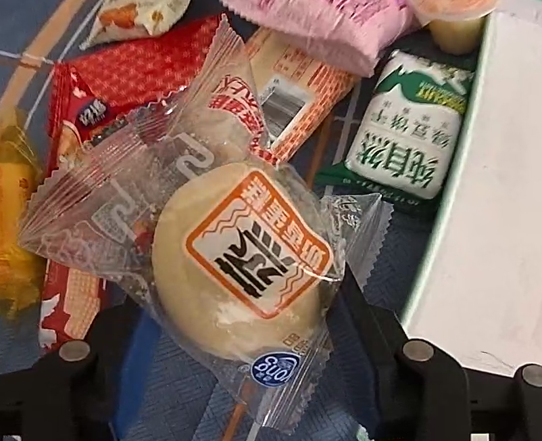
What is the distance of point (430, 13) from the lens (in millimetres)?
164

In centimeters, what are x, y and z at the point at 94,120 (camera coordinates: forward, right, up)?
(16.9, -7.8, 4.3)

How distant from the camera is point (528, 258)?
156mm

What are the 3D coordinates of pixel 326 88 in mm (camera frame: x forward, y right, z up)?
(177, 25, 58)

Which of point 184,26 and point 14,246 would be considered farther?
point 184,26

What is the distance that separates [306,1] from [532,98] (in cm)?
12.7

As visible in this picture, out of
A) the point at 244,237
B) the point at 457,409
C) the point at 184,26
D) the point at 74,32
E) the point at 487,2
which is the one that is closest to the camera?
the point at 457,409

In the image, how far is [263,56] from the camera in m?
0.18

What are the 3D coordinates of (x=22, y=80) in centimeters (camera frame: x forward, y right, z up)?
(25.4, -18.3, 9.9)

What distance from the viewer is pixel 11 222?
6.92 inches

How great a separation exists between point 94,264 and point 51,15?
27.4cm

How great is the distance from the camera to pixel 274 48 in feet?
0.58

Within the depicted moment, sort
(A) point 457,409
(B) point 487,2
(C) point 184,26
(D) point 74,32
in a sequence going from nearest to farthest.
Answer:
1. (A) point 457,409
2. (B) point 487,2
3. (C) point 184,26
4. (D) point 74,32

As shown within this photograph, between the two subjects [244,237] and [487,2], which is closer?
[244,237]

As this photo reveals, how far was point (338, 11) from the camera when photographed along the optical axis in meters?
0.14

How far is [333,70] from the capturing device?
180 millimetres

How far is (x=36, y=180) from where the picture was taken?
19.5 cm

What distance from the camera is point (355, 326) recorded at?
9.2 cm

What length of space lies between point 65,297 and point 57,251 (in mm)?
55

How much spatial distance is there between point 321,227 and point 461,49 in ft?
0.47

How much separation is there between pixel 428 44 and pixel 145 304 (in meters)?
0.19

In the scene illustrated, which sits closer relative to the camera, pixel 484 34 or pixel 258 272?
pixel 258 272

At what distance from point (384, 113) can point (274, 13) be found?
0.06 meters
